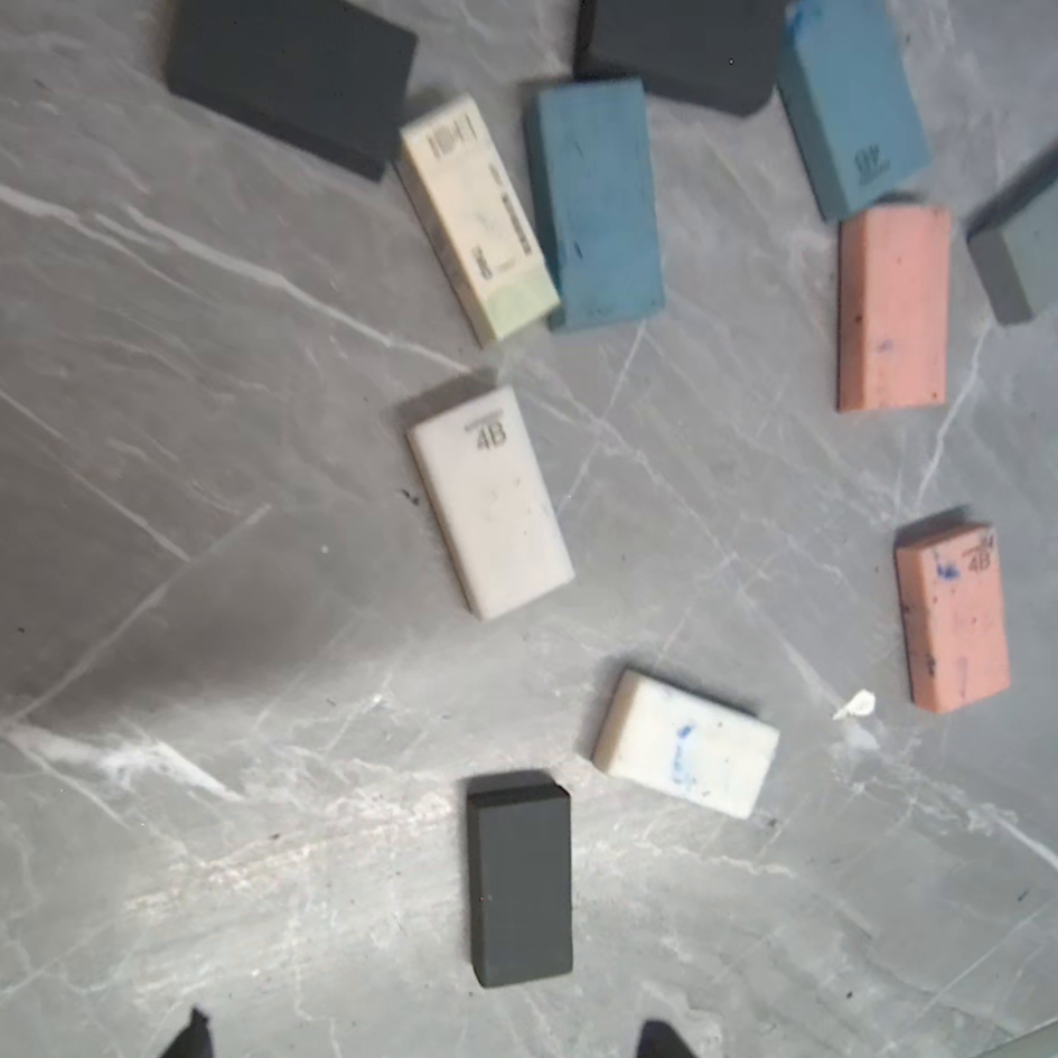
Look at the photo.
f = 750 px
1. In this photo, which edge of the dark grey eraser at column 517, row 816 faces toward the black eraser at column 287, row 56: right or left? Return JSON.
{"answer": "left"}
2. If the image were flipped top-to-bottom, would the white eraser at column 473, row 452 lie to the right or left of the black eraser at column 287, row 56? Return JSON.
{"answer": "right"}
